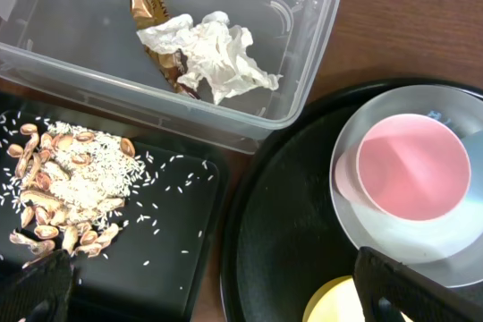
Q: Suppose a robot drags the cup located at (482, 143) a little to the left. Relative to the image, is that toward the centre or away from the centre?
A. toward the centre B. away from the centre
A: A
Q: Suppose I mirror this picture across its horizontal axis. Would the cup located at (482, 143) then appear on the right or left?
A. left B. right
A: B
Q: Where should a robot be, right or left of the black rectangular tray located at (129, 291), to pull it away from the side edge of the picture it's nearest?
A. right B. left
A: A
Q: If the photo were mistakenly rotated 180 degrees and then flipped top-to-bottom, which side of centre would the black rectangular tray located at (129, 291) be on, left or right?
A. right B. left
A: A
